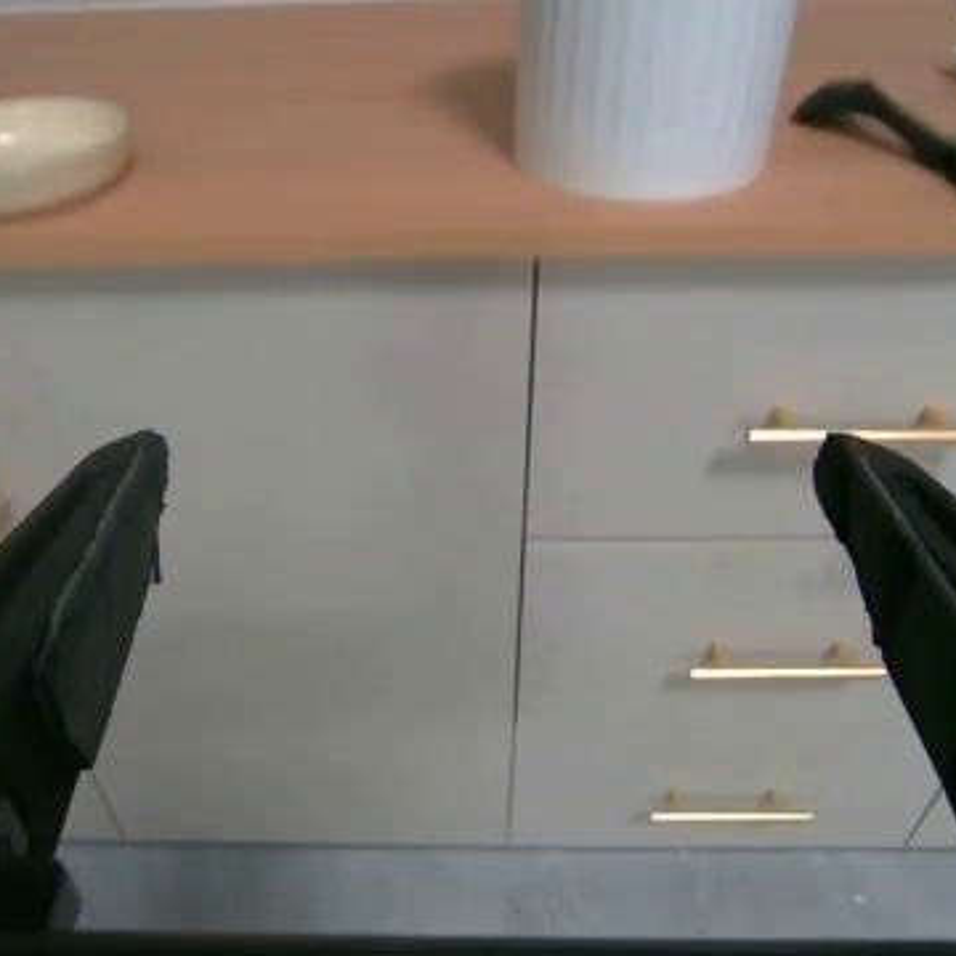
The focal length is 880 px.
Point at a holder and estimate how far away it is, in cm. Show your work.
Position in the image: (651, 91)
Endpoints: (516, 100), (776, 100)
Apparent span = 776 − 516 = 260 px
Actual span ≈ 13.1 cm
Depth = focal length × actual span ÷ apparent span = 880 × 13.1 ÷ 260 = 44.3 cm
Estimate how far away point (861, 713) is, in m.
0.702
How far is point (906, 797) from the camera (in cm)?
79.1
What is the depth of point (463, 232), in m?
0.430
